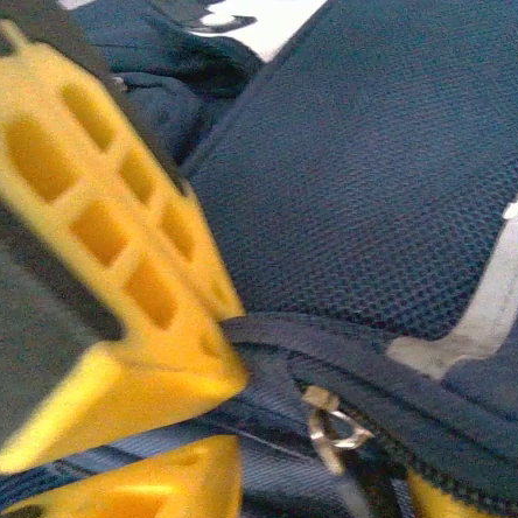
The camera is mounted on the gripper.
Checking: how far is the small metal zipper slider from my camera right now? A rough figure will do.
Around 3 in.

